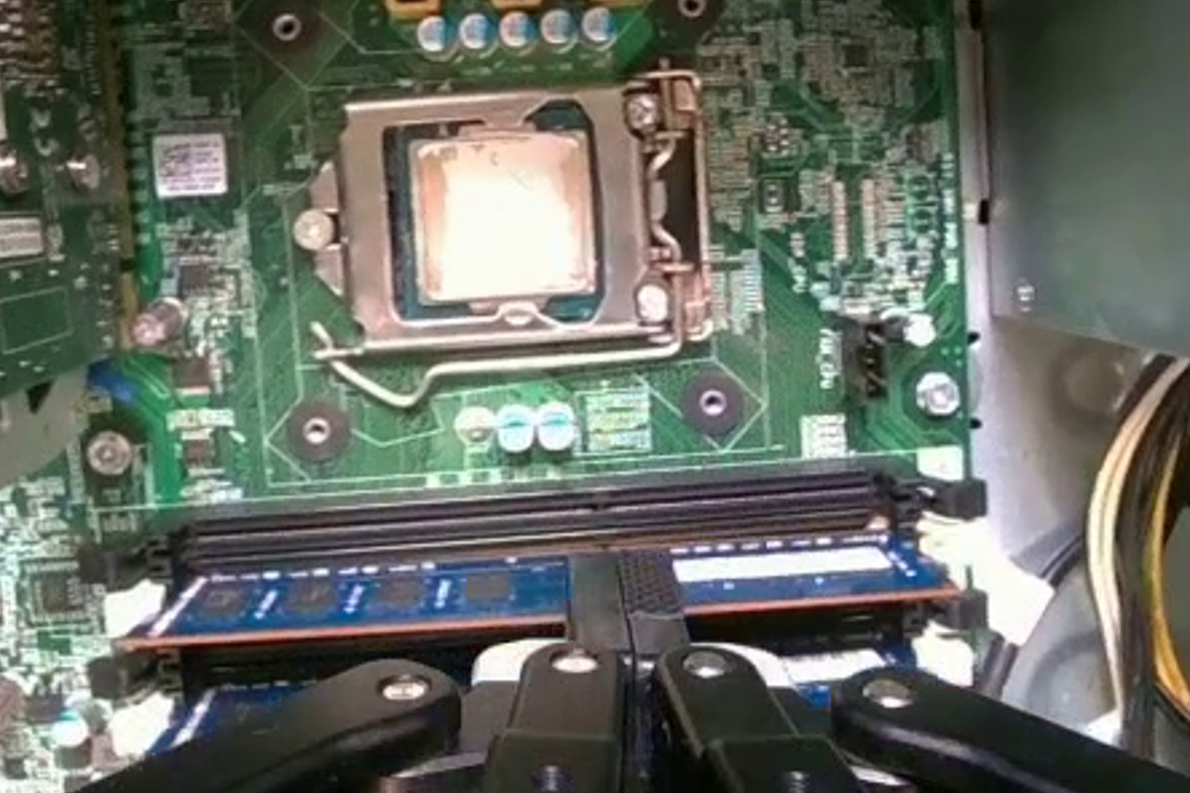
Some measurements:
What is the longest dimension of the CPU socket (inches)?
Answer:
2.9
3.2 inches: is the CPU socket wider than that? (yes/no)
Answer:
No.
